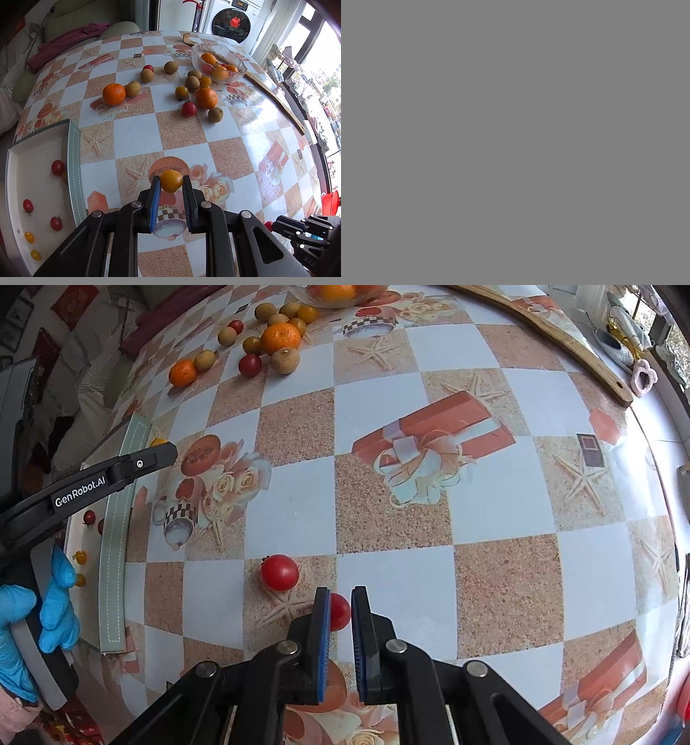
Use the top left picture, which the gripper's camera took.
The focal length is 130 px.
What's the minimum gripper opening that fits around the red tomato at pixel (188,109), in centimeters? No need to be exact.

The red tomato at pixel (188,109): about 2cm.

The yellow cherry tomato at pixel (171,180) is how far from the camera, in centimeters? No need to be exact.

About 11cm from the camera.

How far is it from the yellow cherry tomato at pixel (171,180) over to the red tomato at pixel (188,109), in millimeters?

The distance is about 117mm.

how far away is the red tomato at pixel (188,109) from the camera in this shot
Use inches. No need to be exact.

It's 7in away.

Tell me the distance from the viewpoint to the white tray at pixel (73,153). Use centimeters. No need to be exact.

14cm or so.

